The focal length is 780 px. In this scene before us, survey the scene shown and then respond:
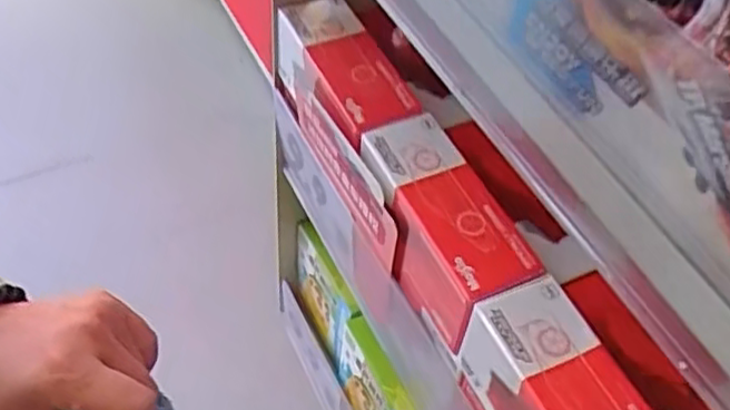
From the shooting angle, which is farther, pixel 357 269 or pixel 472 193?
pixel 357 269

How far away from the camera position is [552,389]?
0.252 meters

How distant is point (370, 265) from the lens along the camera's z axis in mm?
345

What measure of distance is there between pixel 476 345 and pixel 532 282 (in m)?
0.030

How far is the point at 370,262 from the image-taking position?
0.343 m

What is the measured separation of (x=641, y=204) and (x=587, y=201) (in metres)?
0.019

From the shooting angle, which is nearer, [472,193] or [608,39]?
[608,39]

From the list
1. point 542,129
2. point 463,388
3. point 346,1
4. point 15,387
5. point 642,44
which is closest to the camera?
point 642,44

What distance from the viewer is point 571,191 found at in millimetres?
193

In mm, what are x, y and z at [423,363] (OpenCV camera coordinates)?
(25, 67, 334)

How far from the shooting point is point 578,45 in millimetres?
178

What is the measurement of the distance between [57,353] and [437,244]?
0.557 ft

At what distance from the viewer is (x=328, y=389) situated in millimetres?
508

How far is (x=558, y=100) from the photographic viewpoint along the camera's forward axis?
0.625 ft

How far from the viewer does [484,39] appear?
0.213 m

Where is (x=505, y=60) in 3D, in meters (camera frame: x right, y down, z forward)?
(0.037, -0.038, 0.207)

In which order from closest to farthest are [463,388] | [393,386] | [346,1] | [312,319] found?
1. [463,388]
2. [346,1]
3. [393,386]
4. [312,319]

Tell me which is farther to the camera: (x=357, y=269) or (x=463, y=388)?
(x=357, y=269)

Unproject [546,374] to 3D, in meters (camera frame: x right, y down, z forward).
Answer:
(0.059, 0.055, 0.253)

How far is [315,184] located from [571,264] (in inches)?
5.43

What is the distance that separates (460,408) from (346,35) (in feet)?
0.559

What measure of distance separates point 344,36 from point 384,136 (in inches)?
2.56

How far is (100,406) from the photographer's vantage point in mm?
330
